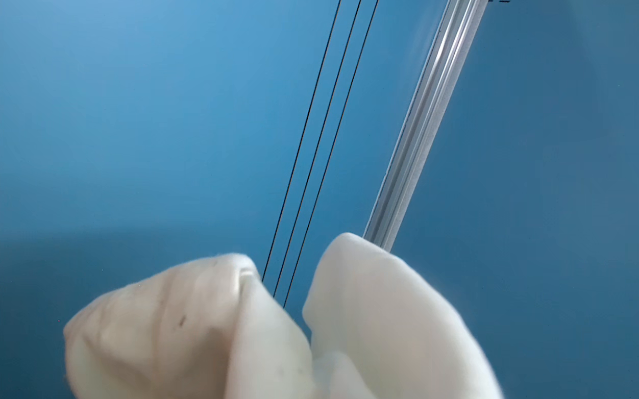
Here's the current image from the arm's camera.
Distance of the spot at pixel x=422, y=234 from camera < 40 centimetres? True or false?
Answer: False
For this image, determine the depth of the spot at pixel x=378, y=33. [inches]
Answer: About 19.7 inches
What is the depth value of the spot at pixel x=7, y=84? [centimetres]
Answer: About 21.1 centimetres
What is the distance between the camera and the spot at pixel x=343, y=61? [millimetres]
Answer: About 468 millimetres
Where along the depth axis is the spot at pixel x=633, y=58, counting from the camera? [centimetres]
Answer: About 49.9 centimetres
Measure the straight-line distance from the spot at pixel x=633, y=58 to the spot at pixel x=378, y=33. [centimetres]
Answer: About 31.8 centimetres
